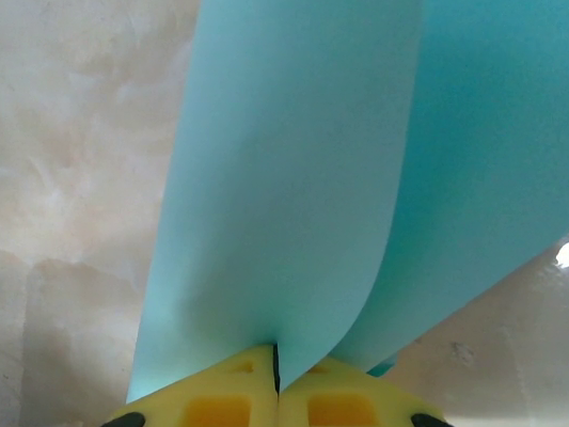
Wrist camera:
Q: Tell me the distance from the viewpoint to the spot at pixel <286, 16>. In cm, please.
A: 6.4 cm
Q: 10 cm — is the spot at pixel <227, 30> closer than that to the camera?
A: yep
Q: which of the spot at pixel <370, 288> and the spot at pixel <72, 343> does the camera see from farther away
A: the spot at pixel <72, 343>
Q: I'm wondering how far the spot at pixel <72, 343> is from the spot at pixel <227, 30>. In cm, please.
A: 9.4 cm
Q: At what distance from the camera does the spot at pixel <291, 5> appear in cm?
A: 6.3 cm
